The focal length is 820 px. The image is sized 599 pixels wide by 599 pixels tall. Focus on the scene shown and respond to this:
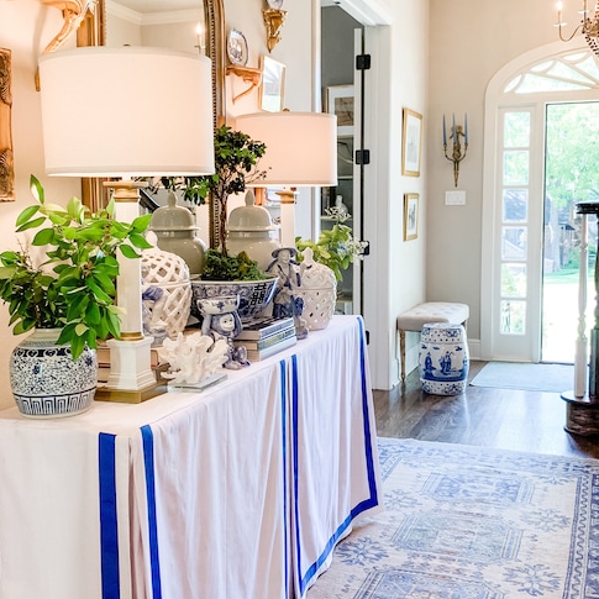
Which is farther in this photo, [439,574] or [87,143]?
[439,574]

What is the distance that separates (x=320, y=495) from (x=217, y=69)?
4.86 ft

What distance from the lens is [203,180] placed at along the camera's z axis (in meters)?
2.53

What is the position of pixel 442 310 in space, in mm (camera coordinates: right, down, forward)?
(1026, 80, 5927)

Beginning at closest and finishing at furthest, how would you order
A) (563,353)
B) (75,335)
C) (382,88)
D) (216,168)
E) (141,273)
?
1. (75,335)
2. (141,273)
3. (216,168)
4. (382,88)
5. (563,353)

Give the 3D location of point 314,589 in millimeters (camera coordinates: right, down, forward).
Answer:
(47, 931, 2637)

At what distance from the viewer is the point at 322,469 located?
2.68 m

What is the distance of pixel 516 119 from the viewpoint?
6368 millimetres

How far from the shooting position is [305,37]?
149 inches

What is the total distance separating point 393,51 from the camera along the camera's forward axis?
5.50 metres

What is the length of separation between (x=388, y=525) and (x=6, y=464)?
1879 mm

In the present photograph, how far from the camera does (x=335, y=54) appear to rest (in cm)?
606

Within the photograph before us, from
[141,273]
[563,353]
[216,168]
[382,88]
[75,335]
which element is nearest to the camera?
[75,335]

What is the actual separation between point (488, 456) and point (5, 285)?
2.99m

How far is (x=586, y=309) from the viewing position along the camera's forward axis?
4.54 metres

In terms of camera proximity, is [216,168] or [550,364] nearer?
[216,168]

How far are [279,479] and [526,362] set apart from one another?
456 centimetres

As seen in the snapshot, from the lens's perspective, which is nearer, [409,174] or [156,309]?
[156,309]

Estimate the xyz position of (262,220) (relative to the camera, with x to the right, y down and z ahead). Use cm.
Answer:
(-12, -26, 272)

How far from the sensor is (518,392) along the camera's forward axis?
5.44 meters

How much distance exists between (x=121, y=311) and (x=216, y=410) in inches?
13.8

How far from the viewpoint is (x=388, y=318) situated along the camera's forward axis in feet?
18.3

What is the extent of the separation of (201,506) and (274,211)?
6.03ft
